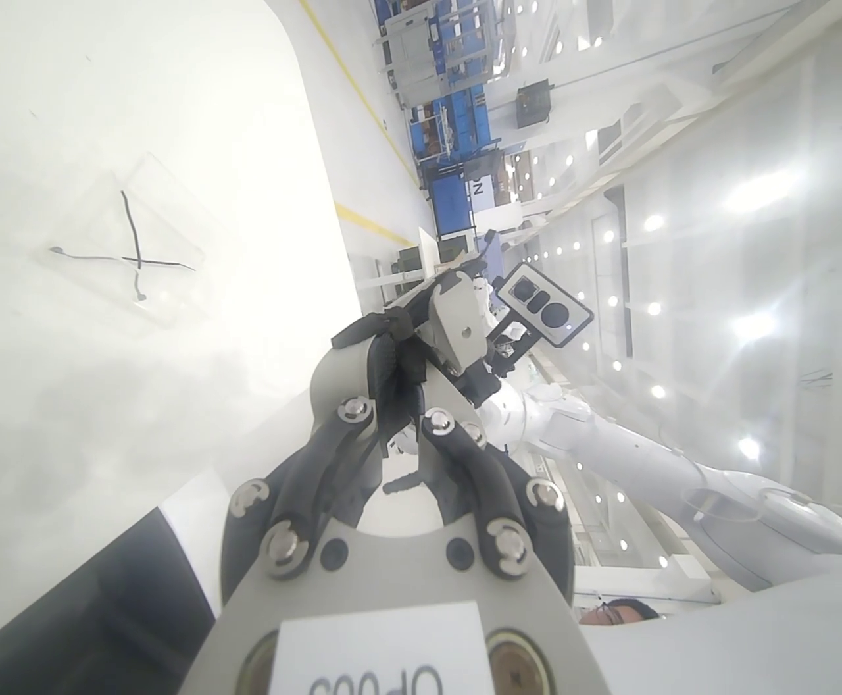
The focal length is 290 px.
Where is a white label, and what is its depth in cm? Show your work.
Location: (425, 650)
Edge pixels: (277, 648), (485, 648)
Span in pixels = 485 - 277 = 208 px
Actual span ≈ 3.3 cm
Depth = focal length × actual span / span in pixels = 290 × 3.3 / 208 = 4.6 cm
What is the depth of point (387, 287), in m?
2.868
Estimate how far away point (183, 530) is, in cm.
52.8
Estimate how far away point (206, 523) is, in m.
0.567
